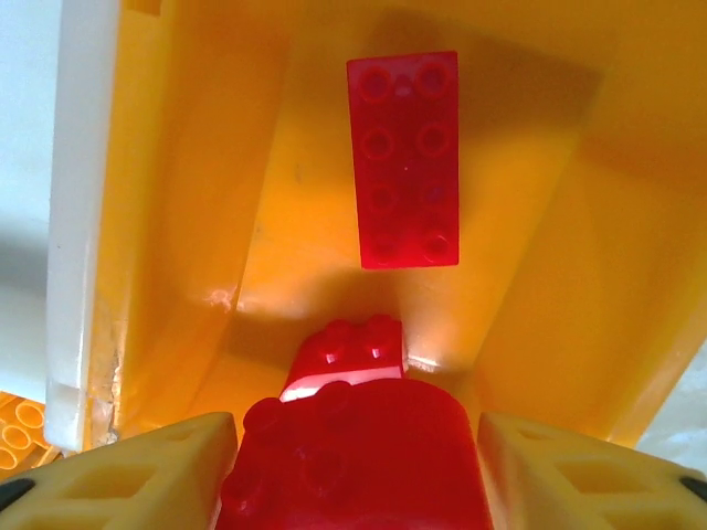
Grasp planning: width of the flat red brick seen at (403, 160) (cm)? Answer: 3.0
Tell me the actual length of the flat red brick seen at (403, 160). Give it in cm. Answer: 6.1
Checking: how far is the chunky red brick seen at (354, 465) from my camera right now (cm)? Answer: 7.6
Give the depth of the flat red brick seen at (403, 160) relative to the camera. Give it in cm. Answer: 12.6
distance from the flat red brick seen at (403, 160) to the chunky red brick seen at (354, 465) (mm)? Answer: 84
